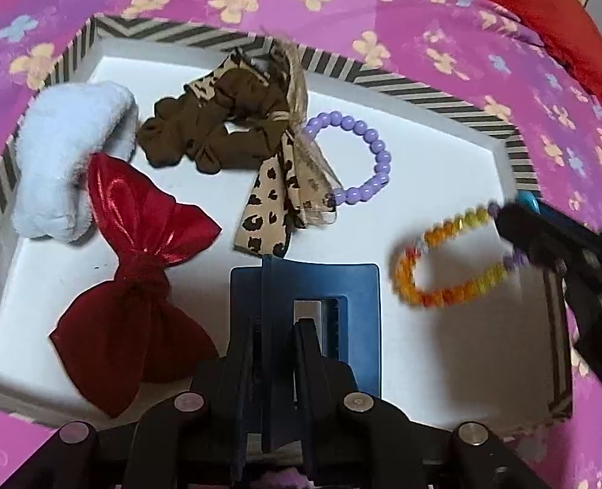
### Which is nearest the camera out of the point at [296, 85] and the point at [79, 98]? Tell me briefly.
The point at [79, 98].

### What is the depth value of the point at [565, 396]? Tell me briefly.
Approximately 180 mm.

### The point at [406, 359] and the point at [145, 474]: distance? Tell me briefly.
Close to 165 mm.

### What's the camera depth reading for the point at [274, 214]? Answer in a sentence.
It's 183 mm away.

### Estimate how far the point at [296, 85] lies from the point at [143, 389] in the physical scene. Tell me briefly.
About 179 mm, straight-line.

